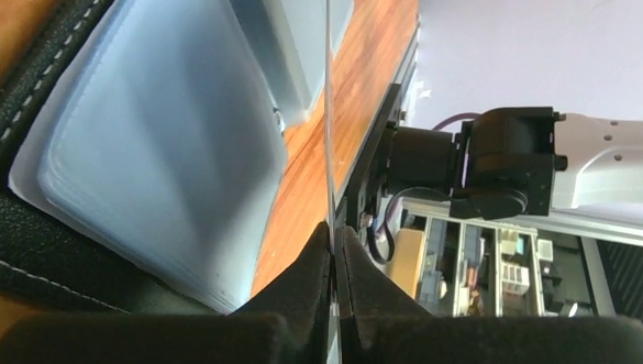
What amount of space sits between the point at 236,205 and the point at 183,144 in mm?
36

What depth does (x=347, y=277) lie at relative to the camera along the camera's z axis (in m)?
0.099

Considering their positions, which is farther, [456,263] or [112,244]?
[456,263]

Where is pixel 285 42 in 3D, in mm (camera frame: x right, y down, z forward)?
(-11, -42, 142)

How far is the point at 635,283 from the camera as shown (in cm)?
388.3

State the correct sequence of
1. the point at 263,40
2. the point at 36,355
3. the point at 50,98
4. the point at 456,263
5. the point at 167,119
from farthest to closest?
the point at 456,263 → the point at 263,40 → the point at 167,119 → the point at 50,98 → the point at 36,355

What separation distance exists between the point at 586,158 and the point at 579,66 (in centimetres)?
35.1

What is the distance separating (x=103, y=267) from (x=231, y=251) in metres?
0.047

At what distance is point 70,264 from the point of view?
83mm

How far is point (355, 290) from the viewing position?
9.1cm

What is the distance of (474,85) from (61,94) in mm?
687

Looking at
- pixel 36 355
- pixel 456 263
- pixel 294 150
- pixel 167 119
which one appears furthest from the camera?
pixel 456 263

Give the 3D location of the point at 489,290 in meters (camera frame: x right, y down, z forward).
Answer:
(1.589, 1.024, 4.428)

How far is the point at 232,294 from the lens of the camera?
0.138m

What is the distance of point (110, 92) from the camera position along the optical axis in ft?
0.258

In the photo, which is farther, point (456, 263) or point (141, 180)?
point (456, 263)

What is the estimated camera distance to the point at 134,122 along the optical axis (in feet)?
0.282

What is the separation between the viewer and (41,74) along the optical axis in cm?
7.1

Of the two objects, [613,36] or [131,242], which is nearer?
[131,242]

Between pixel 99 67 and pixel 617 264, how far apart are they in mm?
4996

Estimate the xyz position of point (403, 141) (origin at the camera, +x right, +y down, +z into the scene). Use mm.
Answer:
(71, -35, 404)

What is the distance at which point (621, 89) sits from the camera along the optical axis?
62.5cm

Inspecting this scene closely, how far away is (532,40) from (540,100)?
0.091 metres
